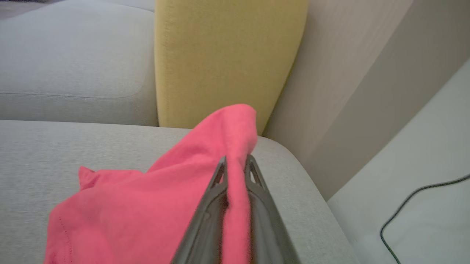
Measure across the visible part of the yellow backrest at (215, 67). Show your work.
Actual span ≈ 30.8 cm
Edge pixels: (154, 67), (291, 67)
Span in pixels = 291 - 154 = 137 px
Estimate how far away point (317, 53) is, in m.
0.376
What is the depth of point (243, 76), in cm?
40.1
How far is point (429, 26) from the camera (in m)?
0.248
